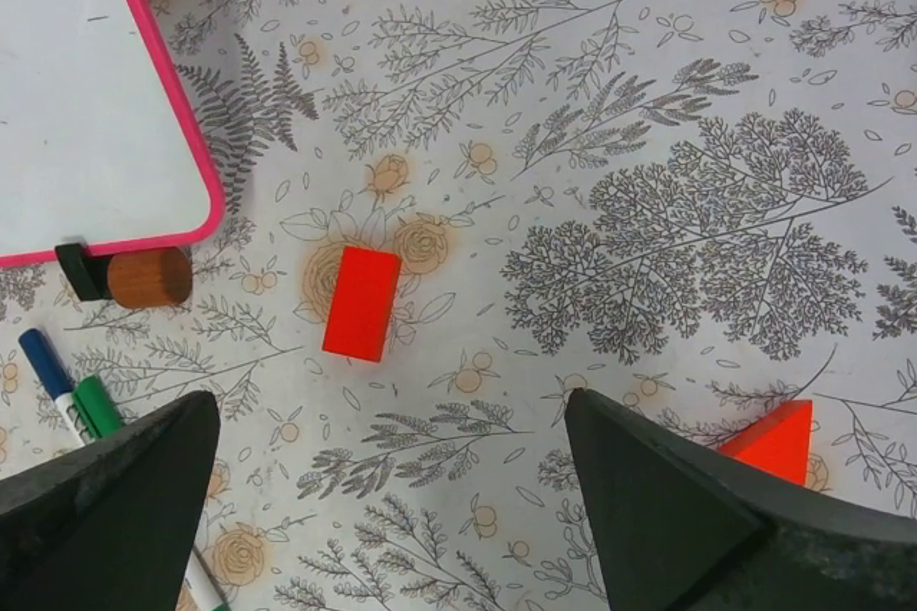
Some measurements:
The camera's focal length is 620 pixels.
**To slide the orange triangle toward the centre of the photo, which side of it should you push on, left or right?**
Right.

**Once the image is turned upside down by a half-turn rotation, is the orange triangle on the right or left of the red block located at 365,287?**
Left.

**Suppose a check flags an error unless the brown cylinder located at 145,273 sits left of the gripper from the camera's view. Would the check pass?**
Yes.

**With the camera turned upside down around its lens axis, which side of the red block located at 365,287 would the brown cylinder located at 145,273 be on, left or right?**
Right.

